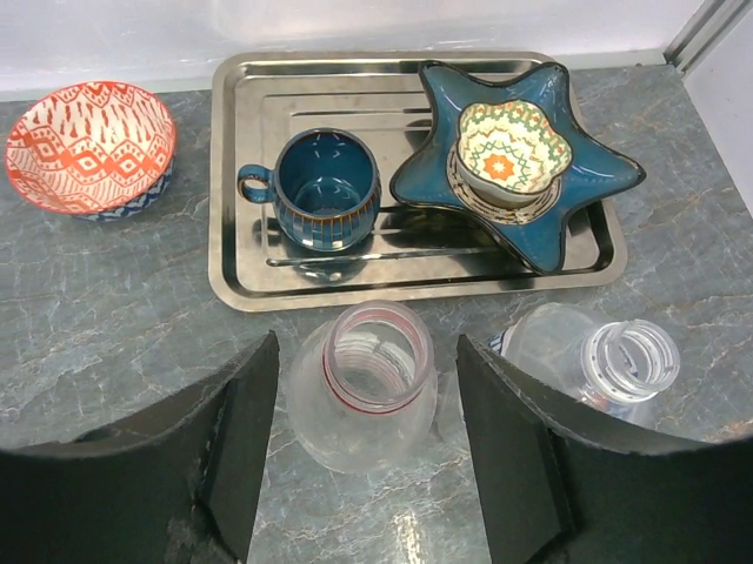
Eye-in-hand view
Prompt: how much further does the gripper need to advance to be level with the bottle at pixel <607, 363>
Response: 0.7 centimeters

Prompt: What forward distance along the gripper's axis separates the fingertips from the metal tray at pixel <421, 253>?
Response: 18.8 centimeters

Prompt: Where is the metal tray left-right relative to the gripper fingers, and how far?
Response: 4.3 centimeters right

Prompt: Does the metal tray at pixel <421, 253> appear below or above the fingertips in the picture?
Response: above

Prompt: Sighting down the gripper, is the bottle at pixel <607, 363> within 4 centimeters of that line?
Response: no

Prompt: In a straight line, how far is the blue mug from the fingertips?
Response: 26.2 centimeters

